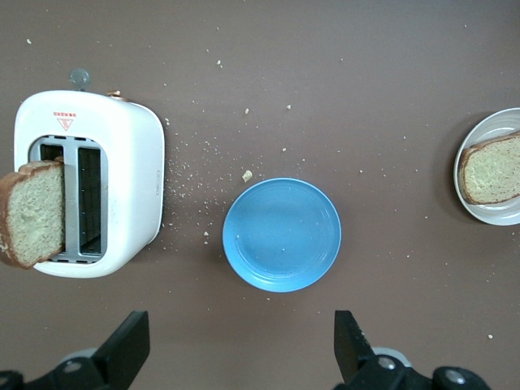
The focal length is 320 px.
<question>Scanning the gripper right-to-left across the camera view, does it line up with the toaster before or after crossing where it is now?
[1] after
[2] before</question>
<answer>[1]</answer>
<question>Assuming grippers parked at each side edge of the image and the closer one picks things up, will the left gripper pick up the toaster?
[1] no
[2] yes</question>
<answer>[2]</answer>
